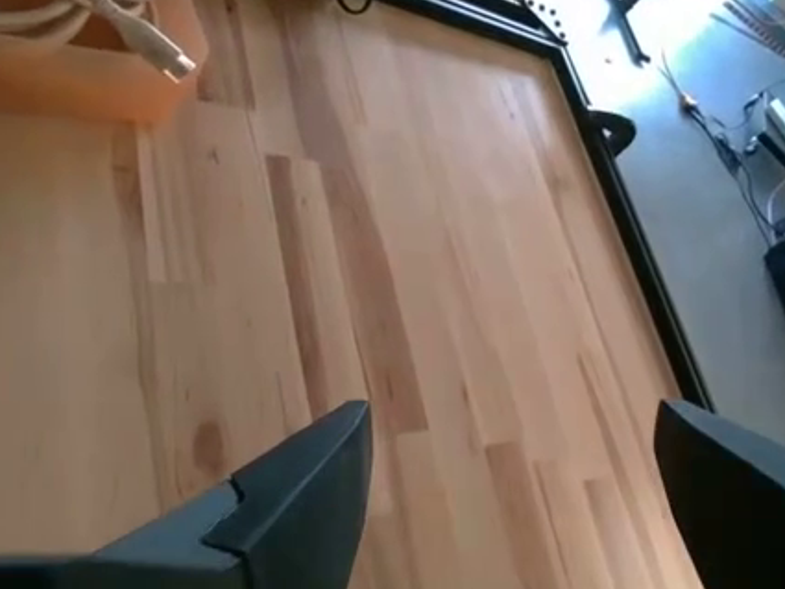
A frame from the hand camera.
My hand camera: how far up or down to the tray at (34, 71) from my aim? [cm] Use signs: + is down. -7.1
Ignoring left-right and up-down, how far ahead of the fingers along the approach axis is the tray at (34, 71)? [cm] 26.8
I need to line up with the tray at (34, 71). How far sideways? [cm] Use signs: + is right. -25.7
